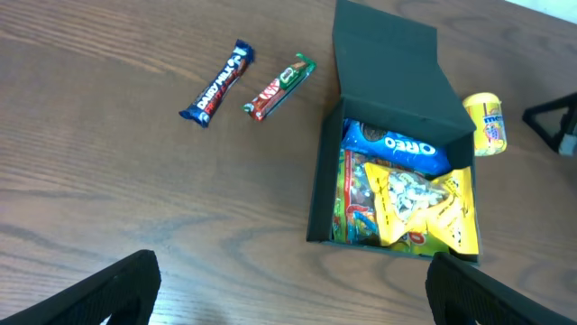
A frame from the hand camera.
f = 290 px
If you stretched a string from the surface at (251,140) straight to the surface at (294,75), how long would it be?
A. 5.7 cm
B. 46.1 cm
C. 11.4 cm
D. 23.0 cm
C.
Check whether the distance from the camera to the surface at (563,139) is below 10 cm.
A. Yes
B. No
B.
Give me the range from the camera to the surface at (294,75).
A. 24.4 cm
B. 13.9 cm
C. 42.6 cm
C.
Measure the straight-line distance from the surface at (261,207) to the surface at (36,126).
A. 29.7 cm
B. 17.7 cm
A.
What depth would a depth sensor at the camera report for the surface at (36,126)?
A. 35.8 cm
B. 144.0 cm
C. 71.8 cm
A.
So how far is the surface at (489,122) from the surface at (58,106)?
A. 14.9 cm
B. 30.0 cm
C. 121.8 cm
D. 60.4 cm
D.
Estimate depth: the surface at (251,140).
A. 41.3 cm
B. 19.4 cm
A.
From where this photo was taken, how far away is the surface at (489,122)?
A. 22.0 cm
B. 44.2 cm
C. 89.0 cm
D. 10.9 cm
B.
